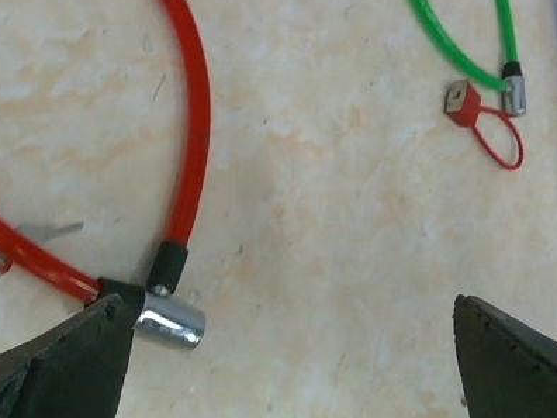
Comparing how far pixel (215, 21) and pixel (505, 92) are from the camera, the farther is pixel (505, 92).
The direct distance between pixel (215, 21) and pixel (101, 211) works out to 14.4 cm.
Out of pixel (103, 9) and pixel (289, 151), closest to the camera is pixel (103, 9).
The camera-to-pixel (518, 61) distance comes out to 63.1 cm.
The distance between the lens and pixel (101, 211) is 28.6 cm.
